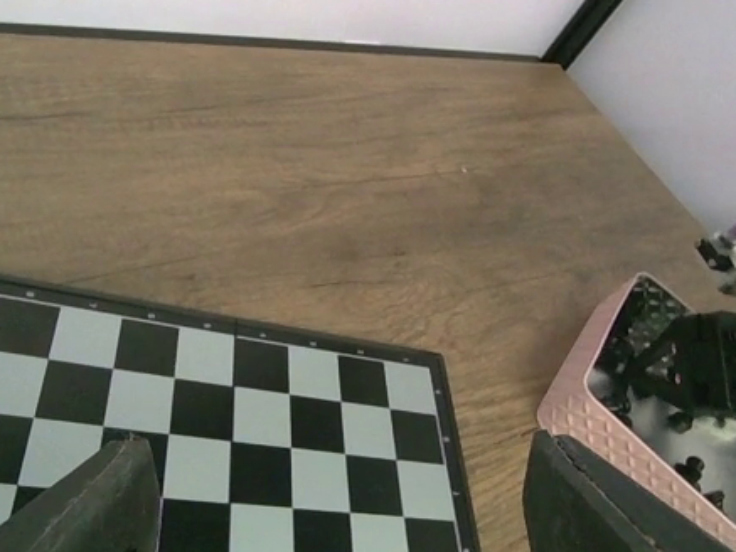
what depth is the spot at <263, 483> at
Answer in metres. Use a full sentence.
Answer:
The spot at <263, 483> lies at roughly 0.335m from the camera.
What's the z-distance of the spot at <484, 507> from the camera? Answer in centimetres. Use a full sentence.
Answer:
From the viewpoint of this photo, the spot at <484, 507> is 40.6cm away.
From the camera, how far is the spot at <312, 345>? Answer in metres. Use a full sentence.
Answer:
The distance between the lens and the spot at <312, 345> is 0.400m.
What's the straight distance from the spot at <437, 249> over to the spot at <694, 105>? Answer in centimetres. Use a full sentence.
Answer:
The segment joining the spot at <437, 249> and the spot at <694, 105> has a length of 46.7cm.
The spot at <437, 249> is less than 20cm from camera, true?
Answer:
no
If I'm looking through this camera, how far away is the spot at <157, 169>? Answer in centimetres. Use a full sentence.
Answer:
From the lens, the spot at <157, 169> is about 45.0cm away.
